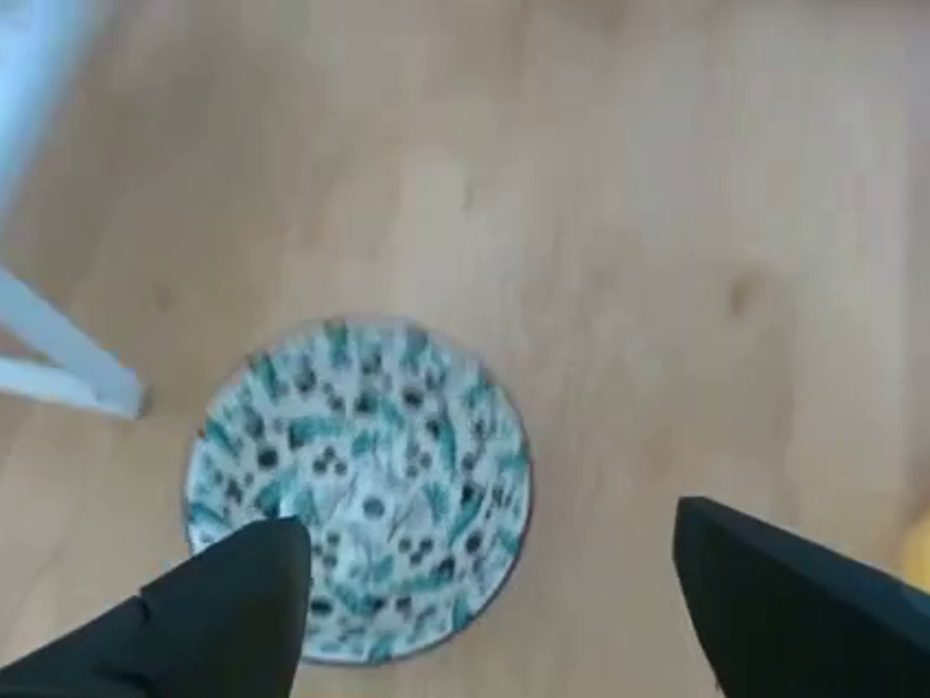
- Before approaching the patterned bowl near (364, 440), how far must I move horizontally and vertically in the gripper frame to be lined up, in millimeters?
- 34 mm left, then 58 mm down
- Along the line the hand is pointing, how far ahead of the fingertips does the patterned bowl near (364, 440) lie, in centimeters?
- roughly 16.8 cm
